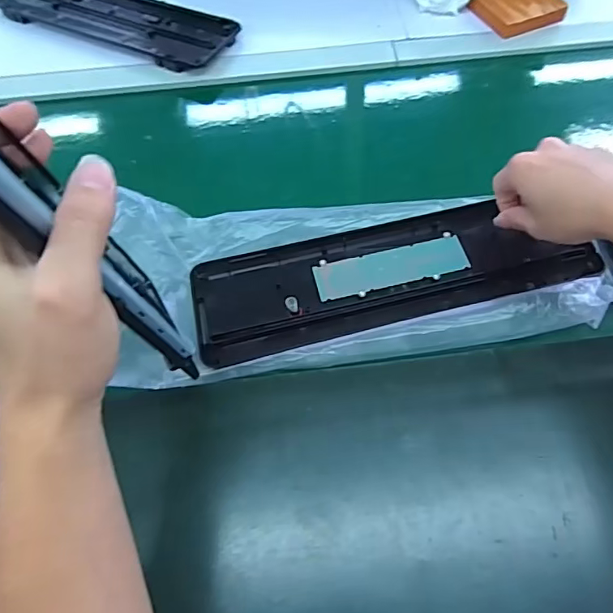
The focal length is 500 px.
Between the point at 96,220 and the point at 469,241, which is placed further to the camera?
the point at 469,241

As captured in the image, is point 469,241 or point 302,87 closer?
point 469,241

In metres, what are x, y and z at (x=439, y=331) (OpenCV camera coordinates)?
(0.109, 0.020, 0.403)

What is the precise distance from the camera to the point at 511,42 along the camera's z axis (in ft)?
2.11

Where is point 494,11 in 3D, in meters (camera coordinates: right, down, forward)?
(0.246, -0.386, 0.638)

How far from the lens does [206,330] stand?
0.43m

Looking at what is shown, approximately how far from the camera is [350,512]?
360 mm

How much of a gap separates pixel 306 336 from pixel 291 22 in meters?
0.48

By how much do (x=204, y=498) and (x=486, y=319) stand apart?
0.26 m

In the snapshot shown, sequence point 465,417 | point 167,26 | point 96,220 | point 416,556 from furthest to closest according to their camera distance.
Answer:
1. point 167,26
2. point 465,417
3. point 416,556
4. point 96,220

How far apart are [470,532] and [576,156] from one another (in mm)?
287

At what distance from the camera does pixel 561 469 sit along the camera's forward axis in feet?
1.19

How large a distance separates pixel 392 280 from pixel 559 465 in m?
0.20

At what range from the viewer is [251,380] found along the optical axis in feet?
1.34

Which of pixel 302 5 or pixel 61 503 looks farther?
pixel 302 5

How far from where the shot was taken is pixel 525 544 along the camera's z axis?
34.0 centimetres

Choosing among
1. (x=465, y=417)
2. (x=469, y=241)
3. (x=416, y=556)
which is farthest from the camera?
(x=469, y=241)

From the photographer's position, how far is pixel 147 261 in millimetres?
429

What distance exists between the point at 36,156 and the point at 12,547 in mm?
200

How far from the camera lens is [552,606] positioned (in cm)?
32.1

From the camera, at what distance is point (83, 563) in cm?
23.0

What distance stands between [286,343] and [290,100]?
1.073 ft

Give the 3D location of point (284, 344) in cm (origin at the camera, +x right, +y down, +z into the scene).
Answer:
(-1.9, 3.2, 43.1)
